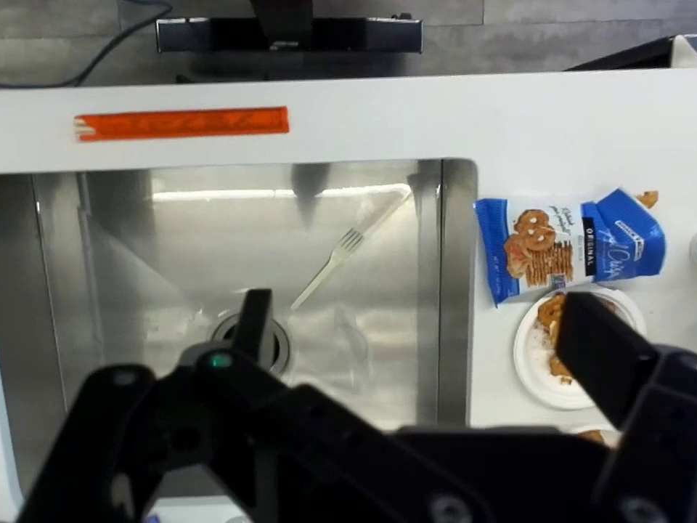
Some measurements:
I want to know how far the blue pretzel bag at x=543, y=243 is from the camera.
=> 22.1in.
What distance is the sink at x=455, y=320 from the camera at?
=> 28.1in.
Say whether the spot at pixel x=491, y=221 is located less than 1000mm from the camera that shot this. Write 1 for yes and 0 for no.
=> 1
